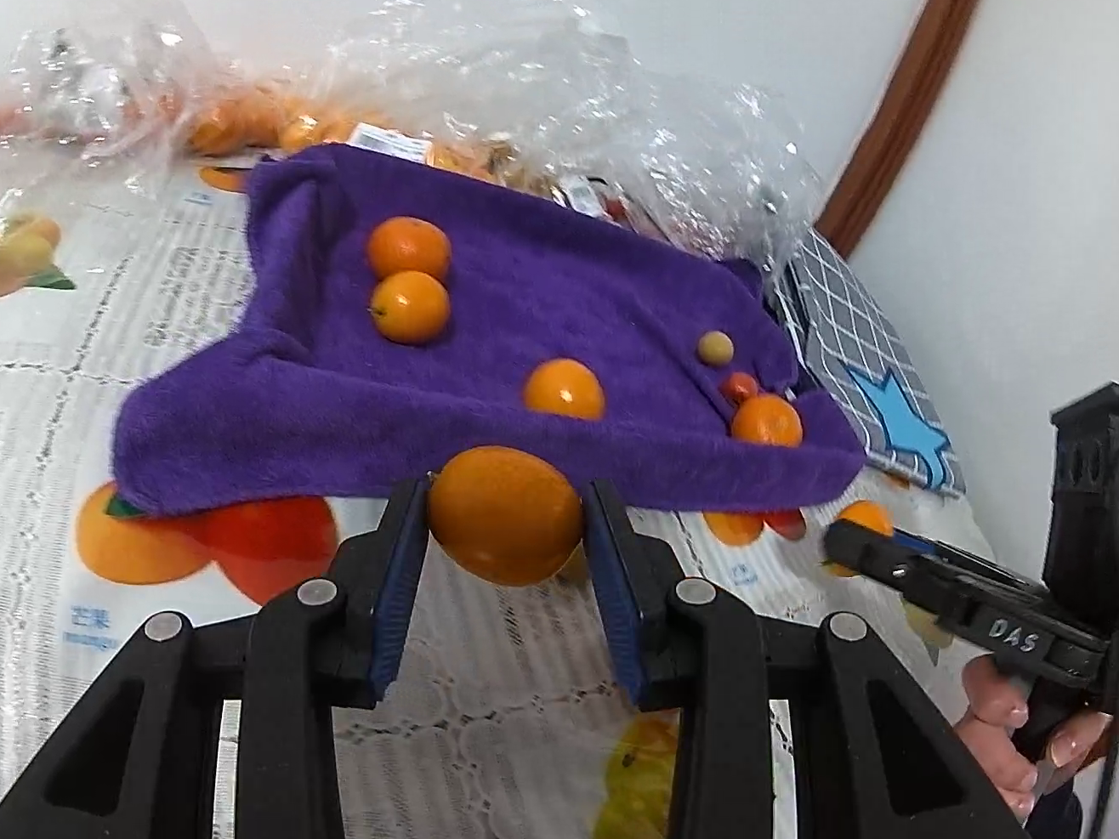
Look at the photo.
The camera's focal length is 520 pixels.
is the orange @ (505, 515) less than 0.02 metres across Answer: no
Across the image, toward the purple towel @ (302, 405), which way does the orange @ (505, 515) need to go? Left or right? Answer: left
